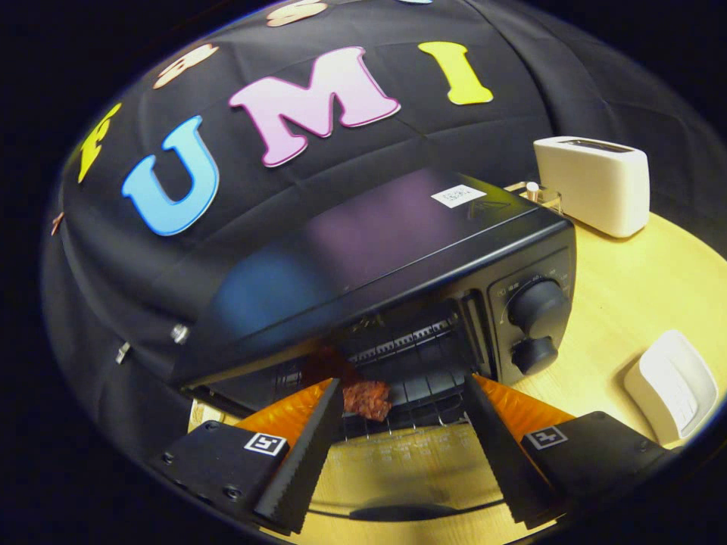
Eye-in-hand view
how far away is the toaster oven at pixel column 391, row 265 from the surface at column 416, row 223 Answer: 46 mm
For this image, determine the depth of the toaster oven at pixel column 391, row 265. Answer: 128 mm
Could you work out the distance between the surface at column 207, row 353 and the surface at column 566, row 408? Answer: 312 mm
